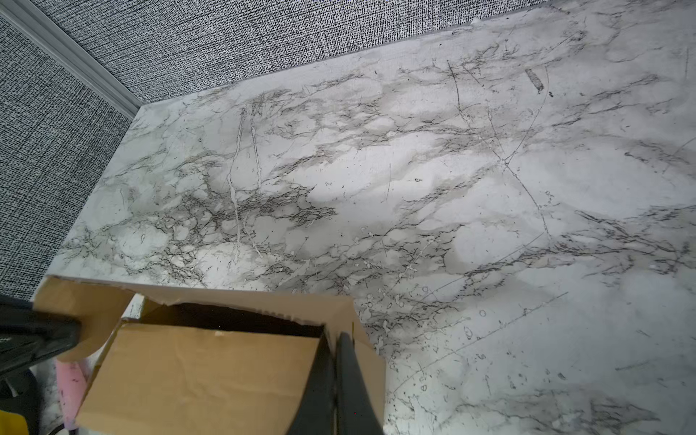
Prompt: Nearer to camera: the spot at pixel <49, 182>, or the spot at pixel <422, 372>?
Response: spot at pixel <422, 372>

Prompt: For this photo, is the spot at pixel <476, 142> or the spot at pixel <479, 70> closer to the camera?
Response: spot at pixel <476, 142>

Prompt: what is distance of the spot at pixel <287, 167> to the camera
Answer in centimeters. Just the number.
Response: 38.7

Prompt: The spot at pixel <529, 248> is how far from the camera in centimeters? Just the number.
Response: 24.5

